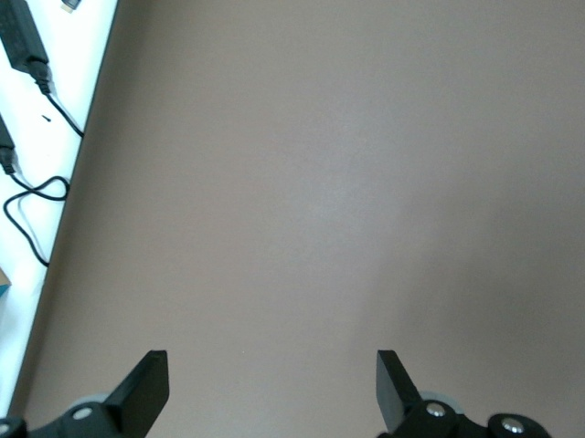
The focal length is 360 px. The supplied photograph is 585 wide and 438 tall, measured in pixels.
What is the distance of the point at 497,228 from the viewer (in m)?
0.370

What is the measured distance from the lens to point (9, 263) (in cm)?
54.7

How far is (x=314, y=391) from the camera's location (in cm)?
43.7

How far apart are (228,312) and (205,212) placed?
13.5 cm

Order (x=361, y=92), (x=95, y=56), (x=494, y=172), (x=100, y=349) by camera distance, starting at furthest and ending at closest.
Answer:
(x=100, y=349)
(x=95, y=56)
(x=361, y=92)
(x=494, y=172)

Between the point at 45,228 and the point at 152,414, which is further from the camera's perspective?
the point at 45,228

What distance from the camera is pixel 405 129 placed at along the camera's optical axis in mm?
389

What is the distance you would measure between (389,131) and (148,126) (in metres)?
0.316

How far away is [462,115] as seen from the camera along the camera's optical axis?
37.2 centimetres

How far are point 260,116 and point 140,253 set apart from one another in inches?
9.99

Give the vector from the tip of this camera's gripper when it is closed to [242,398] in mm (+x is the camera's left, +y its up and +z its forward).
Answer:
(59, -170, 301)

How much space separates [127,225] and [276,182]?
0.229m

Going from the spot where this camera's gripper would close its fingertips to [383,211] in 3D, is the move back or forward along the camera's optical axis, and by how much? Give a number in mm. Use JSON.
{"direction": "forward", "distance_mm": 237}

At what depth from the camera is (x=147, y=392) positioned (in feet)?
0.424

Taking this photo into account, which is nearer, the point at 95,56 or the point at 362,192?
the point at 362,192

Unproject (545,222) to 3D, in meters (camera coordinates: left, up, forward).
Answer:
(-0.254, 0.001, 0.357)

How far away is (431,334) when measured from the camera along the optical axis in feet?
1.295

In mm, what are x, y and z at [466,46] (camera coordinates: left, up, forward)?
(-179, 185, 367)

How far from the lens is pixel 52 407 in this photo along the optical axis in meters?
0.560

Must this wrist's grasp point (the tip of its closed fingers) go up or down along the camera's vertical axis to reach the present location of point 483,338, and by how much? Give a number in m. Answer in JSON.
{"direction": "down", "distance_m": 0.064}

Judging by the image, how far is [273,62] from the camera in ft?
1.395

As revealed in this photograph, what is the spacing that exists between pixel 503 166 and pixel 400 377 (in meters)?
0.320

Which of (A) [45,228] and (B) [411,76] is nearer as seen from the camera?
(B) [411,76]

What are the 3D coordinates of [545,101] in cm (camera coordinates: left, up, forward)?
(-25.0, 12.1, 35.1)

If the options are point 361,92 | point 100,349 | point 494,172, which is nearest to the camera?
point 494,172

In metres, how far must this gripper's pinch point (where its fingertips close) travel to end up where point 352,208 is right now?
0.270

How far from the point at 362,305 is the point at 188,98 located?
0.341m
